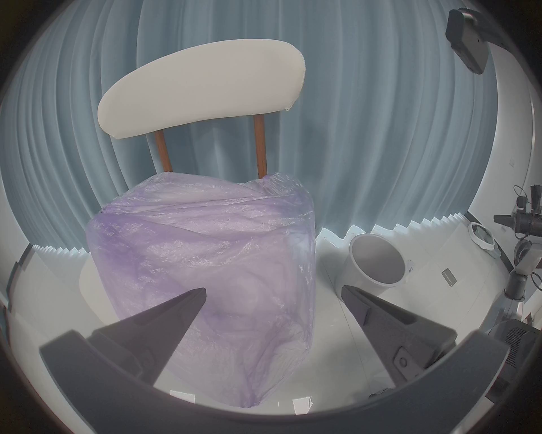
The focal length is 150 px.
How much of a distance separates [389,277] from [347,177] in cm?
49.8

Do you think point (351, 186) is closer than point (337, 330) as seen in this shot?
No

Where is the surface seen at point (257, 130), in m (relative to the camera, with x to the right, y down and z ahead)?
(-0.036, -0.235, 0.359)

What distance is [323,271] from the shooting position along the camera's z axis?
2.374ft

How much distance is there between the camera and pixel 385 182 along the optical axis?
0.646m

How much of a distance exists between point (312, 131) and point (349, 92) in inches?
8.14

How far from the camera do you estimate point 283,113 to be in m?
0.417

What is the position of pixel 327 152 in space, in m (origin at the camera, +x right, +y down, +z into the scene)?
(0.218, -0.251, 0.519)

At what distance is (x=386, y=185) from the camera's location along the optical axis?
2.131 ft

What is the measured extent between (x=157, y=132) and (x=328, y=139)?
1.877 ft

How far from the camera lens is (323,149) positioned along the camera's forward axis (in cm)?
52.2

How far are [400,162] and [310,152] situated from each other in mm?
470

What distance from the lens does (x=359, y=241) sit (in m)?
0.528

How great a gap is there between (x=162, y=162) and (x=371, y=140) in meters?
0.773

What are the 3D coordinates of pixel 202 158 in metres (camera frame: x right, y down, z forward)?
(-0.256, -0.218, 0.493)

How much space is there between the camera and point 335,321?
0.510 m

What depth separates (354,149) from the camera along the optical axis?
563mm

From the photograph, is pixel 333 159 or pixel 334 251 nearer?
pixel 333 159

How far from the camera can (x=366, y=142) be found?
509mm

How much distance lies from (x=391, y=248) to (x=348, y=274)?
22.6cm

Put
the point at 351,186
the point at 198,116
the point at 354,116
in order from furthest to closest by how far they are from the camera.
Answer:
the point at 351,186
the point at 354,116
the point at 198,116

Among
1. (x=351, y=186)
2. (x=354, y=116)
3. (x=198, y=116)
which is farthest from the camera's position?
(x=351, y=186)
